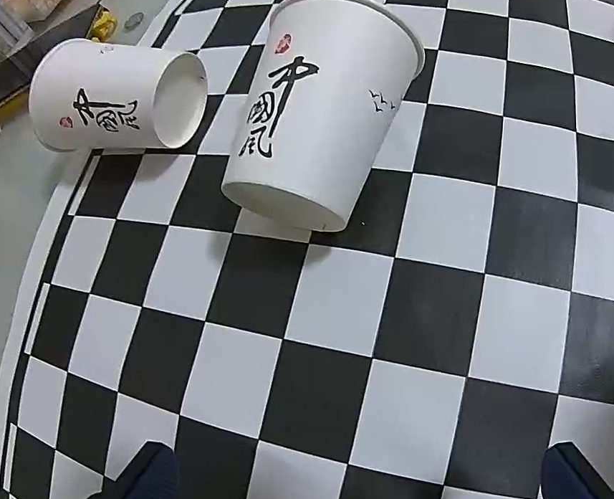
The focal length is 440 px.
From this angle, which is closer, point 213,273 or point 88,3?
point 213,273

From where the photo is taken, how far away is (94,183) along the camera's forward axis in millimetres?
251

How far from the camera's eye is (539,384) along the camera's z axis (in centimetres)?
14.9

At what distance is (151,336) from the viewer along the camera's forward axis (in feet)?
0.657

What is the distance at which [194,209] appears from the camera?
0.221 meters

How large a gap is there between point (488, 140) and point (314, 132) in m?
0.094

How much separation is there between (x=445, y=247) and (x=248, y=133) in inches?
3.64

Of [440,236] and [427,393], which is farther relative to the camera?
[440,236]

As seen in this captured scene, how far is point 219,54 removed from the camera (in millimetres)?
266

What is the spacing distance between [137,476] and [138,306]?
131 mm

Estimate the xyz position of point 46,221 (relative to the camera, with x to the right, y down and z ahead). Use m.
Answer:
(-0.170, -0.024, 0.252)

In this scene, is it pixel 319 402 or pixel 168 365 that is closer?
pixel 319 402

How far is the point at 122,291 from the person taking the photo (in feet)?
0.703

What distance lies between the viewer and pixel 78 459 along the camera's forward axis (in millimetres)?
187

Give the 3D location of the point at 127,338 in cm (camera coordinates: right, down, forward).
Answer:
(-9.0, 4.1, 20.3)

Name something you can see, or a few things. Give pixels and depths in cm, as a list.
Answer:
- cloth (355, 333): 17.6 cm

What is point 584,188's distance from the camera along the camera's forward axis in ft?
0.572

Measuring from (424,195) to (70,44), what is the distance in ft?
0.705
